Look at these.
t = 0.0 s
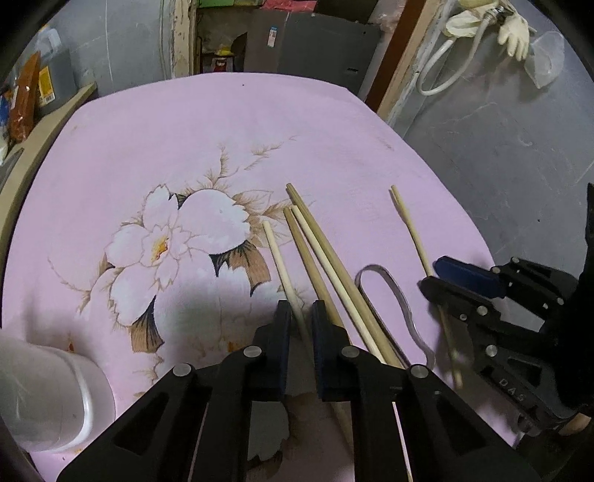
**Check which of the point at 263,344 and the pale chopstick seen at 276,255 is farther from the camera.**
the pale chopstick seen at 276,255

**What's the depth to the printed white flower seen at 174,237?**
12.4 cm

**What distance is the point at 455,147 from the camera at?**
59.8 cm

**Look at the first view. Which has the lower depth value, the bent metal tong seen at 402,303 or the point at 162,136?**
the bent metal tong seen at 402,303

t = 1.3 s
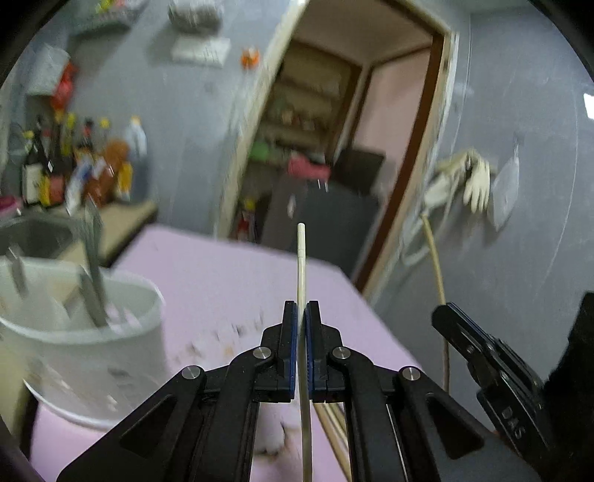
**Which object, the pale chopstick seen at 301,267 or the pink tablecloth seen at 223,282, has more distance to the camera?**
the pink tablecloth

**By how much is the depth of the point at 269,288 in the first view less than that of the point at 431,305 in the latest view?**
69.5 cm

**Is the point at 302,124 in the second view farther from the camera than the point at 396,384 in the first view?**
yes

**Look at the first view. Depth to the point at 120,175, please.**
13.7 cm

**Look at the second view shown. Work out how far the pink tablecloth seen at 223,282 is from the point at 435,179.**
91.6 cm

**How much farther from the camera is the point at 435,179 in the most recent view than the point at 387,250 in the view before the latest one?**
66.2 cm

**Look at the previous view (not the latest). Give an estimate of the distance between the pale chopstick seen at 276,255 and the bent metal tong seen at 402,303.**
8.6 cm

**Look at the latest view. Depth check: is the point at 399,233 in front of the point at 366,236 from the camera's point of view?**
yes

